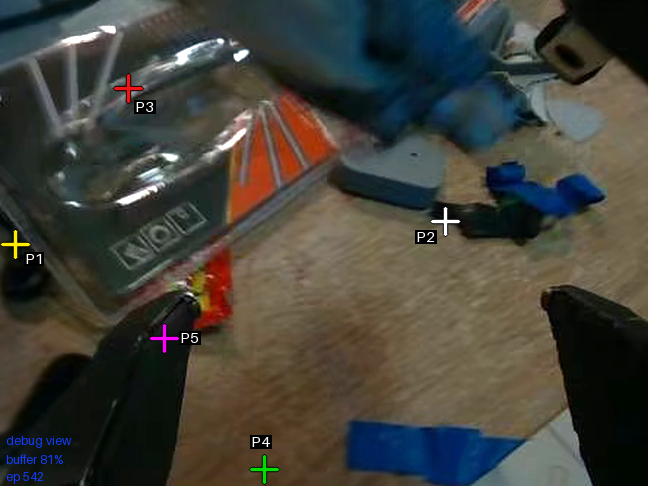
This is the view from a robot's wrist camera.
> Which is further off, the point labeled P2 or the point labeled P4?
I think the point labeled P2.
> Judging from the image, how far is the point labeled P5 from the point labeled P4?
The distance is about 121mm.
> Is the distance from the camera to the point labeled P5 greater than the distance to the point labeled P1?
no
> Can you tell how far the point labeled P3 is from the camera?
247mm, roughly.
